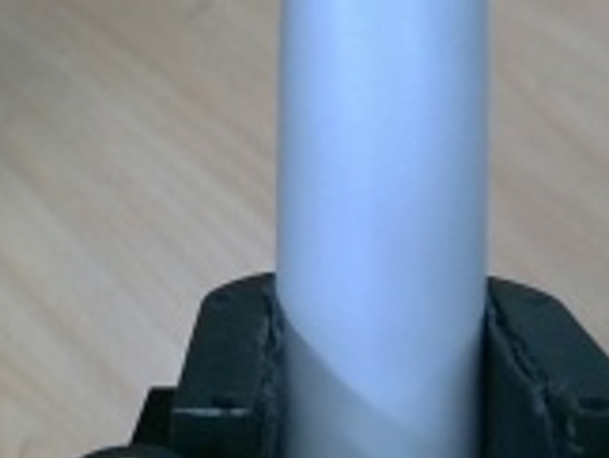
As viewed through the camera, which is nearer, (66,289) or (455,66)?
(455,66)

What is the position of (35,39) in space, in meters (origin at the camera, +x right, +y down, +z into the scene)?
(-0.126, -0.088, 0.394)

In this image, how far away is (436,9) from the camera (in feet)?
0.291

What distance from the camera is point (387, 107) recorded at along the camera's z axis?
88 mm

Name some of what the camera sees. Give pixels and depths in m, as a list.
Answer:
- handle (383, 217): 0.088 m

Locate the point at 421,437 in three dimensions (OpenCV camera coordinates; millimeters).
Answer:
(13, 23, 88)

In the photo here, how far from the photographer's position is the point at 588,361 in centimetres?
8.0

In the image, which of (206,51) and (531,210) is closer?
(531,210)

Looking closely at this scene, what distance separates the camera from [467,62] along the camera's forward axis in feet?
0.297

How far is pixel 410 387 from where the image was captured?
8.7 cm

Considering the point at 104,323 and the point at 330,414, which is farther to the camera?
the point at 104,323

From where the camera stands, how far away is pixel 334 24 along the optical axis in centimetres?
8.9

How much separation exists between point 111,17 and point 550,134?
0.213m

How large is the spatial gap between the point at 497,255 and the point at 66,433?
0.505ft

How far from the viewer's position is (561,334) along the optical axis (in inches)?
3.38

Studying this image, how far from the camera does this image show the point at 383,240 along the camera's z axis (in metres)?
0.087

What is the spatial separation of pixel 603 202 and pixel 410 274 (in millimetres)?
225

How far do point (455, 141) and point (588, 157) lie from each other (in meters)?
0.234
